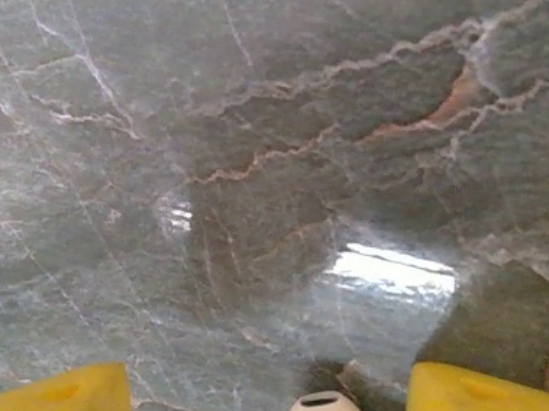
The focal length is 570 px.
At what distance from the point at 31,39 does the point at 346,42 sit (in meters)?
0.049

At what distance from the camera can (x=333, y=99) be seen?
75mm

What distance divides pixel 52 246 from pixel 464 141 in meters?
0.076

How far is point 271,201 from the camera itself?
0.086m

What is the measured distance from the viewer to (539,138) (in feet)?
0.225

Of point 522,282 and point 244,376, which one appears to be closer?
point 522,282

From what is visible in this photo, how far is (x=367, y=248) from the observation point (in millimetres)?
84

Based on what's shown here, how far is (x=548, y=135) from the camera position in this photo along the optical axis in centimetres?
6.8

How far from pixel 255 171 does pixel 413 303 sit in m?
0.031

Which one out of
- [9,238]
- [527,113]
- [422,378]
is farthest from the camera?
[9,238]

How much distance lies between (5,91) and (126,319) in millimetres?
47

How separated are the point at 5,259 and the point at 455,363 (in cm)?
8.6

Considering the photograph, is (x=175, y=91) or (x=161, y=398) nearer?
(x=175, y=91)

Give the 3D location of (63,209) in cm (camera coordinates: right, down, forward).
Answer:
(-3.8, 0.1, 10.1)

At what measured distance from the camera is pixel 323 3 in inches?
2.72

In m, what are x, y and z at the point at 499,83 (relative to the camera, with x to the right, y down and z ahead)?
(0.027, -0.015, 0.067)

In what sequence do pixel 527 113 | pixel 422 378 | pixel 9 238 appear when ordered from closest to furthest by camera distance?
pixel 527 113 → pixel 422 378 → pixel 9 238

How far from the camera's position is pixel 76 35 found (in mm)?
82

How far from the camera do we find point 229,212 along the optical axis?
3.51 inches

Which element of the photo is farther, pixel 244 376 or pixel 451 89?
pixel 244 376

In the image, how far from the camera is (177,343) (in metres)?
0.108

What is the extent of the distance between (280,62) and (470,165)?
28 mm

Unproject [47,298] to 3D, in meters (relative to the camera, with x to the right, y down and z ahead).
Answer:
(-0.046, 0.019, 0.114)
